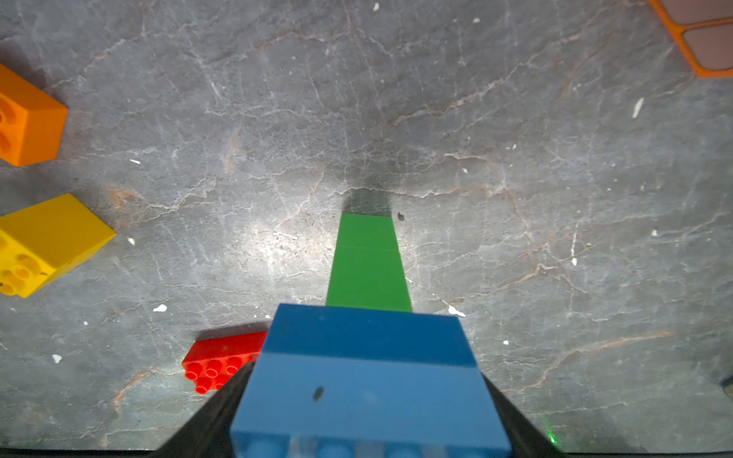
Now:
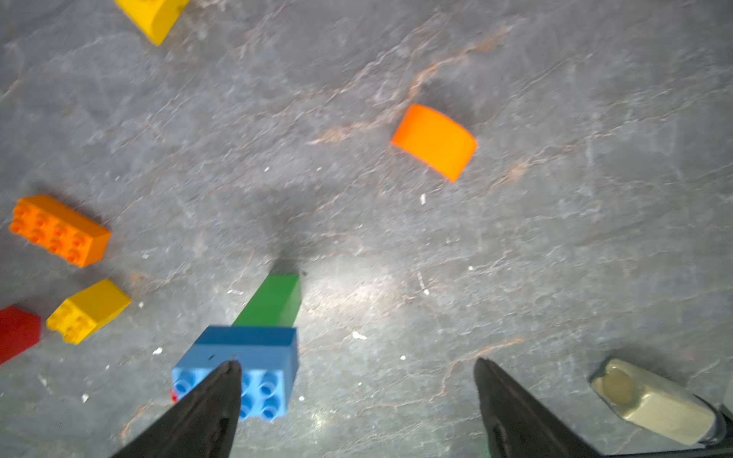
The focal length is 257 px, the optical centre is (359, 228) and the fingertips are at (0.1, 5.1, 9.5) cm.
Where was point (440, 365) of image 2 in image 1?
[550, 355]
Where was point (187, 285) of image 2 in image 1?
[207, 217]
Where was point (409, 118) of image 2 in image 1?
out of view
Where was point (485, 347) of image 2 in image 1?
[617, 339]
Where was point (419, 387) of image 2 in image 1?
[513, 376]
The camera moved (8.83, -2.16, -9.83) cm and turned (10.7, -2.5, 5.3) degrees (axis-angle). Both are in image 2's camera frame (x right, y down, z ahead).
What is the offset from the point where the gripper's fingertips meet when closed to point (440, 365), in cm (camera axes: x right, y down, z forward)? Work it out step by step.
Match in image 1: (550, 355)
Lens distortion: small
Corrected for the turn = (550, 355) rotated by (-10.7, 2.5, -5.3) degrees = (607, 405)
Disparity in x = 607 − 440 = 167 px
Pixels from centre = 607 − 359 = 248 px
Depth = (focal length × move right − pixels from centre × move ahead) ÷ disparity = (257 × 8.83 − 248 × (-9.83)) ÷ 167 = (2269.31 − (-2437.84)) ÷ 167 = 4707.15 ÷ 167 = 28.2 cm
Right of the camera ≈ 8.9 cm
Down from the camera ≈ 14.1 cm
From the fingertips = (right, down, depth) − fingertips = (8.9, 14.1, 28.2) − (0.1, 5.1, 9.5) = (8.8, 9.0, 18.7) cm
Would closing now pinch that exact spot? no
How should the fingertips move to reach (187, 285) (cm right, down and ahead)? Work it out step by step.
Match in image 1: (207, 217)
Lens distortion: small
Corrected for the turn = (207, 217) rotated by (-10.7, 2.5, -5.3) degrees = (222, 278)
Disparity in x = 222 − 187 = 35 px
Pixels from centre = 222 − 359 = -137 px
Depth = (focal length × move right − pixels from centre × move ahead) ÷ disparity = (257 × 8.83 − (-137) × (-9.83)) ÷ 35 = (2269.31 − 1346.71) ÷ 35 = 922.6 ÷ 35 = 26.4 cm
Right of the camera ≈ -17.7 cm
Down from the camera ≈ 5.4 cm
From the fingertips = (right, down, depth) − fingertips = (-17.7, 5.4, 26.4) − (0.1, 5.1, 9.5) = (-17.8, 0.3, 16.9) cm
Would closing now pinch that exact spot? no
